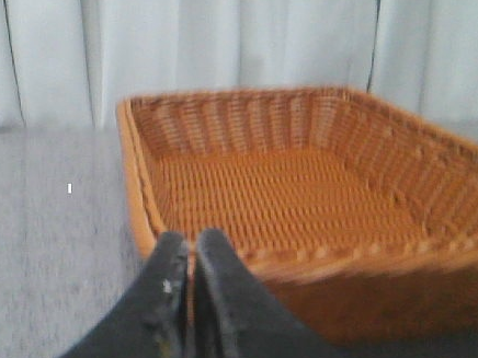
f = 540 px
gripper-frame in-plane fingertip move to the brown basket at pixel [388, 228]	14cm right, 11cm down
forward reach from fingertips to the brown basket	23cm
